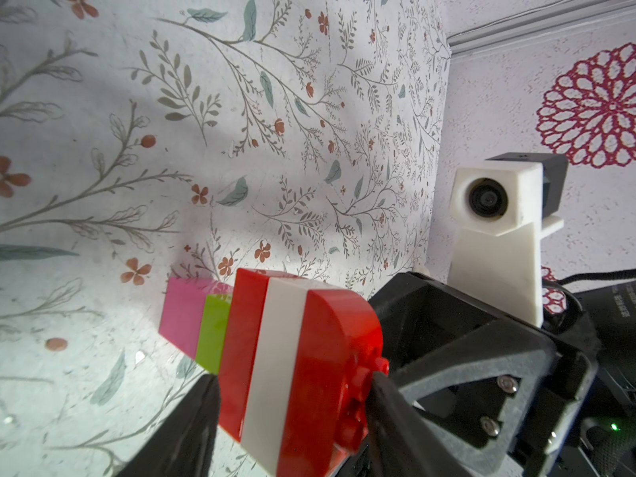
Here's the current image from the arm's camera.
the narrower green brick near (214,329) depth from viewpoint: 11.5 centimetres
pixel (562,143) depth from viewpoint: 58.0 centimetres
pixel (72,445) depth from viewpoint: 11.4 centimetres
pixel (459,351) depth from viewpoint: 12.0 centimetres
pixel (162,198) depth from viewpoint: 13.5 centimetres
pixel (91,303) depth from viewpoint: 11.4 centimetres
